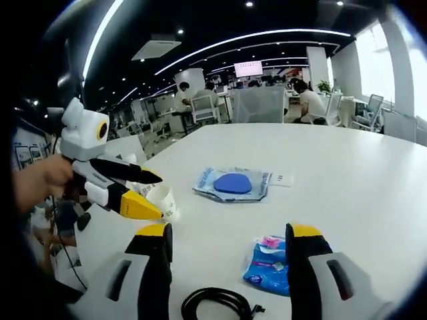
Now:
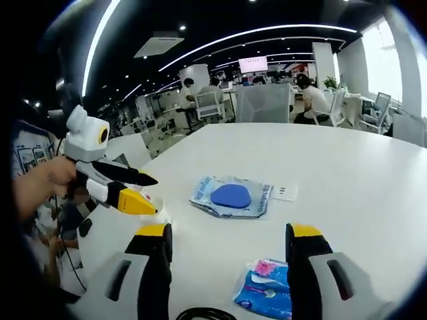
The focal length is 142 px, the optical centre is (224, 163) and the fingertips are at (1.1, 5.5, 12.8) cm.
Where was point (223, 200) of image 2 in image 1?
[225, 187]
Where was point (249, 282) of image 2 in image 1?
[258, 255]
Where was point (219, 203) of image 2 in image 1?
[222, 190]
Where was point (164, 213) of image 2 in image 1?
[169, 196]
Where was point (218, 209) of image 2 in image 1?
[221, 195]
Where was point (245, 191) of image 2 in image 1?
[245, 178]
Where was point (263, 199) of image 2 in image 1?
[263, 184]
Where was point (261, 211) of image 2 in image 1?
[262, 194]
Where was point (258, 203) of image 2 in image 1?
[259, 188]
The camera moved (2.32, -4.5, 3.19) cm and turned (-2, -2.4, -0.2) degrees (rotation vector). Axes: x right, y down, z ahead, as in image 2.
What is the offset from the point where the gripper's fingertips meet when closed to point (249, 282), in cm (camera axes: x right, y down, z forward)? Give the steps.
Same point in image 1: (258, 255)
Lens distortion: too large to triangulate
Depth ≈ 16.8 cm
Right of the camera ≈ 4.1 cm
Down from the camera ≈ 19.6 cm
Offset = (right, down, depth) - fingertips = (4.1, 19.6, 16.8) - (1.1, 5.5, 12.8) = (3.0, 14.1, 4.0) cm
Between the fingers? no
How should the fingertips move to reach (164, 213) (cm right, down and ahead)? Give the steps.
Same point in image 1: (169, 196)
Lens distortion: too large to triangulate
Depth ≈ 29.9 cm
Right of the camera ≈ -14.3 cm
Down from the camera ≈ 11.8 cm
Offset = (right, down, depth) - fingertips = (-14.3, 11.8, 29.9) - (1.1, 5.5, 12.8) = (-15.4, 6.3, 17.1) cm
Between the fingers? no
